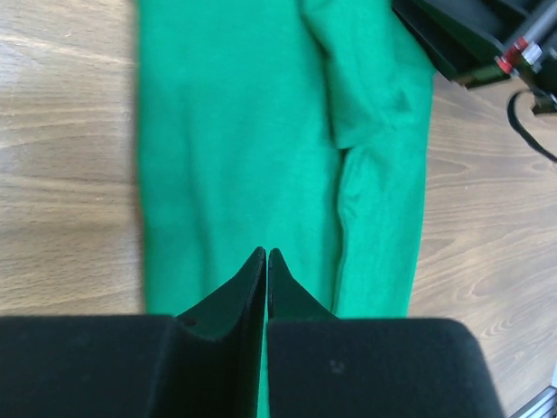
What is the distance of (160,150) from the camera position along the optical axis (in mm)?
176

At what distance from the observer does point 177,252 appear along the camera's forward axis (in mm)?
192

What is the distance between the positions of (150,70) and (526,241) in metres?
0.490

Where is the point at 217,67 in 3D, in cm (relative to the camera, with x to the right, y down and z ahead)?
(-3.2, -7.3, 18.3)

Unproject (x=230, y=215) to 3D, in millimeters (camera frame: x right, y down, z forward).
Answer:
(-28, 4, 205)

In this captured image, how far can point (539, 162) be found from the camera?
423 mm

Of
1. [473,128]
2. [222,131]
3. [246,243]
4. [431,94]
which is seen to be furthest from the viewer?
[473,128]

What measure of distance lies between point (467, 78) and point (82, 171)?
0.801ft

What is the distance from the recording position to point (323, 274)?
0.262m

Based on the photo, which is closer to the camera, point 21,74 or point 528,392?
point 21,74

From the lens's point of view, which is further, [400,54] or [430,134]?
[430,134]

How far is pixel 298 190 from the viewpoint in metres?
0.233

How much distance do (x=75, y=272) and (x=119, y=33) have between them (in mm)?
112

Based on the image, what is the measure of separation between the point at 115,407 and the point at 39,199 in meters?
0.156

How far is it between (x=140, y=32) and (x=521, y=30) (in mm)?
199

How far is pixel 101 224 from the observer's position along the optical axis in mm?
170

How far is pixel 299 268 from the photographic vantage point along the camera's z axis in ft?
0.811

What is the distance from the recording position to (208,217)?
7.78 inches

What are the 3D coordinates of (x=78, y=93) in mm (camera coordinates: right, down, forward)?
(-87, -50, 154)

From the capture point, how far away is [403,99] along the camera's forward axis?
0.832 ft

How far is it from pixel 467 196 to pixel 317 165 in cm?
19.4

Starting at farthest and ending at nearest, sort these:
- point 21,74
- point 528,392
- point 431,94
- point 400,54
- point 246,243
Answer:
point 528,392 > point 431,94 > point 400,54 > point 246,243 > point 21,74

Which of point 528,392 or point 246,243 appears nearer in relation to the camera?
point 246,243
